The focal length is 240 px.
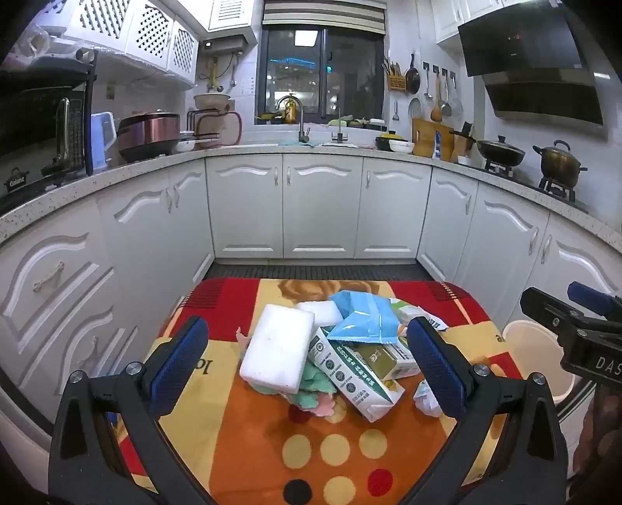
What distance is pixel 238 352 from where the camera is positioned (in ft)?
1.019

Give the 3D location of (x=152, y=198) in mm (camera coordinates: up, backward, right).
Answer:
(202, -722, -563)

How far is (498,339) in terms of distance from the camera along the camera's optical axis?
304mm

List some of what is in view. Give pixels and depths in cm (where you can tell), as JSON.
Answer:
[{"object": "torn light-blue plastic wrapper", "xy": [366, 317], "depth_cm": 24.4}, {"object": "long white-and-green carton", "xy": [350, 373], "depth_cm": 22.2}, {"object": "black range hood", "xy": [537, 66]}, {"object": "dark window", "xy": [323, 74]}, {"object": "copper-coloured rice cooker", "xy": [148, 134], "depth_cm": 79.9}, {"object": "white foam block", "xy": [278, 348], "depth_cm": 22.3}]

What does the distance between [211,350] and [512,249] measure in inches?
41.75

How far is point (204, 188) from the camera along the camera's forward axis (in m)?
1.257

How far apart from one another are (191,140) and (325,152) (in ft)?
3.021

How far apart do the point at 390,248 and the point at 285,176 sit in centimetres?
82.9

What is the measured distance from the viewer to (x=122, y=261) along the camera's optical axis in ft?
1.834

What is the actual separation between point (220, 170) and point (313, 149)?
1.796ft

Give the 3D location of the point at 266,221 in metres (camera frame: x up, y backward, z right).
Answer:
(0.198, -1.426, -0.252)

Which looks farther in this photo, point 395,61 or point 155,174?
point 395,61

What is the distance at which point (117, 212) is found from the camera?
526 millimetres

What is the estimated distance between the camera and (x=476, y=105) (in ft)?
3.918

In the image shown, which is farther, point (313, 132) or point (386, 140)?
point (313, 132)

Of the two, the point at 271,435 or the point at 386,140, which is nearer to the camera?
the point at 271,435

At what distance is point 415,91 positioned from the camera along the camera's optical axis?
1394 millimetres

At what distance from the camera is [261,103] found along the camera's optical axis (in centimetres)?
162.6
